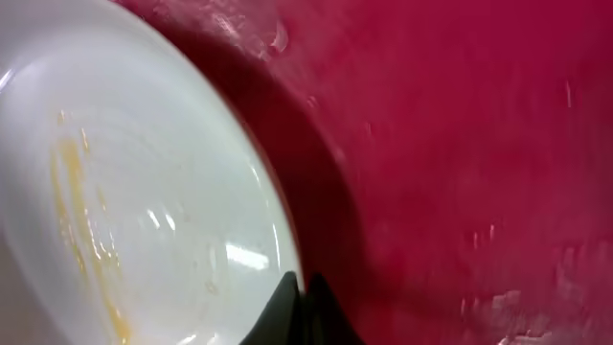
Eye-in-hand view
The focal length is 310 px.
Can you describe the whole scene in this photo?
A shiny white plate with yellowish smears on it sits on a glossy deep red surface. A dark gripper tip reaches in from the bottom edge, close to the plate's rim. The view is close up and a bit blurry.
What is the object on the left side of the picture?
It is a white plate with yellowish smears on it.
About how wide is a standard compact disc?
About 12 cm
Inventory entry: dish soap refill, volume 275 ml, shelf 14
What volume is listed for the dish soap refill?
275 ml
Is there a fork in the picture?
No, there is no fork in view.
Between the point at [480, 144] and the plate at [124, 192], what's closest to the camera?
The point at [480, 144]
what's the real distance the spot at pixel [306, 49] to the point at [480, 144]
[mm] A rough figure will do.
52 millimeters
Can you estimate how far the spot at pixel [457, 33] is from the plate at [124, 192], in mm? A rough figure will do.
125 millimeters
